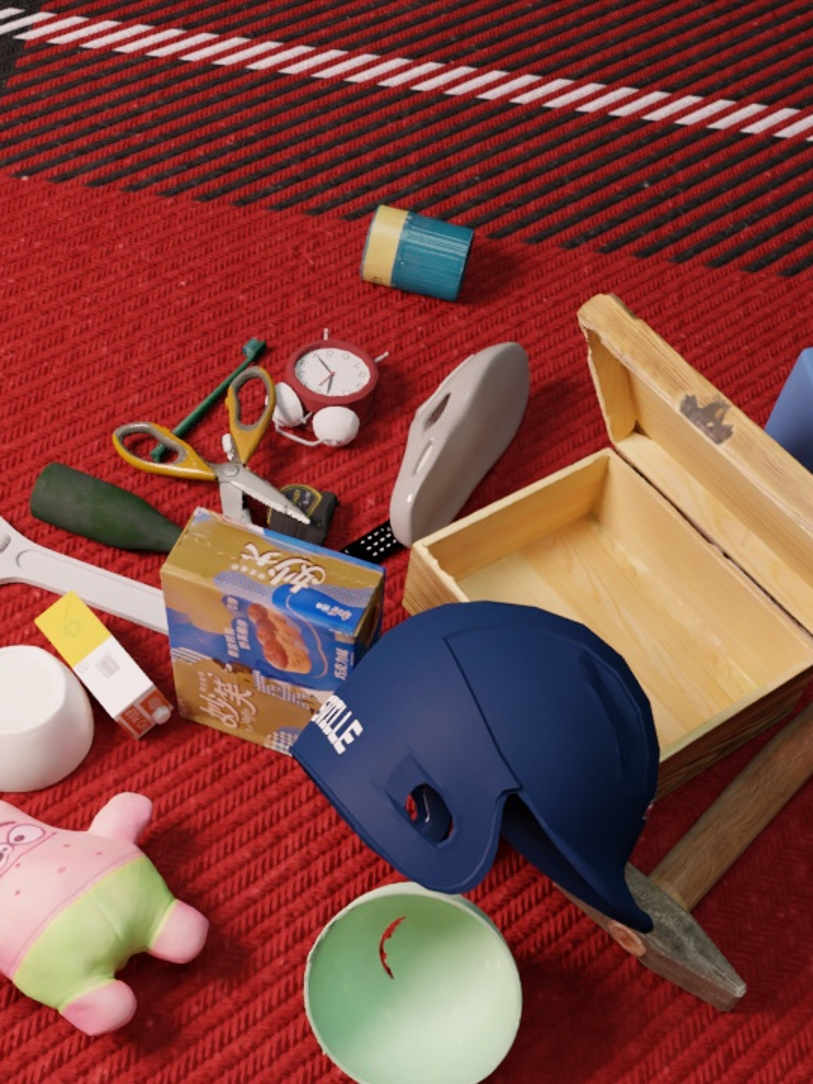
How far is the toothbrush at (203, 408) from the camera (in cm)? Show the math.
Edge pixels: (262, 340), (156, 460)
True size across the line of sight ≈ 15.8 cm
Size in pixels = sqrt((262 - 156)^2 + (460 - 340)^2) = 160 px
Focal length ≈ 1380 px
Depth = focal length * true size / size in pixels = 1380 * 15.8 / 160 = 136.3 cm
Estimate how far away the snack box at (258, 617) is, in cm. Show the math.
Edge pixels: (160, 570), (374, 640)
True size across the line of sight ≈ 17.5 cm
Size in pixels = sqrt((374 - 160)^2 + (640 - 570)^2) = 225 px
Depth = focal length * true size / size in pixels = 1380 * 17.5 / 225 = 107.3 cm
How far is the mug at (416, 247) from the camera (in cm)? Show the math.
Edge pixels: (366, 241), (465, 265)
True size across the line of sight ≈ 11.0 cm
Size in pixels = sqrt((465 - 366)^2 + (265 - 241)^2) = 102 px
Depth = focal length * true size / size in pixels = 1380 * 11.0 / 102 = 148.8 cm
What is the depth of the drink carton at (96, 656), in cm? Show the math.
Edge pixels: (52, 604), (154, 726)
True size across the line of sight ≈ 13.0 cm
Size in pixels = sqrt((154 - 52)^2 + (726 - 604)^2) = 159 px
Depth = focal length * true size / size in pixels = 1380 * 13.0 / 159 = 112.8 cm
